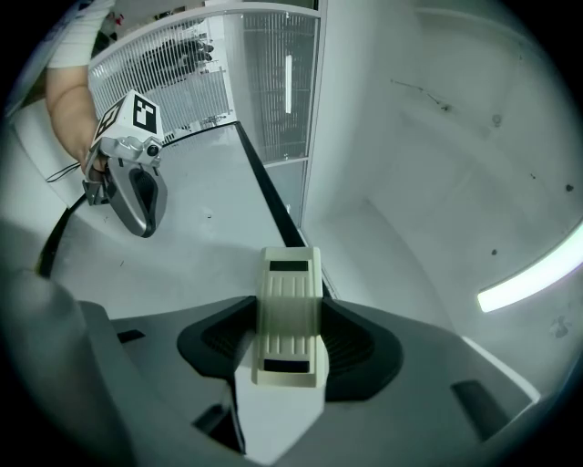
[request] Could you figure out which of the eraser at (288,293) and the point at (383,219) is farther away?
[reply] point at (383,219)
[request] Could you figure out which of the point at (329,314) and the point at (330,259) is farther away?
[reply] point at (330,259)
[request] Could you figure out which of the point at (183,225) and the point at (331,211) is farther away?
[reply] point at (331,211)
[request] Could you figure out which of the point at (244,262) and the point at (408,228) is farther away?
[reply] point at (408,228)
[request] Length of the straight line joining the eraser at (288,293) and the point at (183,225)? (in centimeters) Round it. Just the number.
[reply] 18
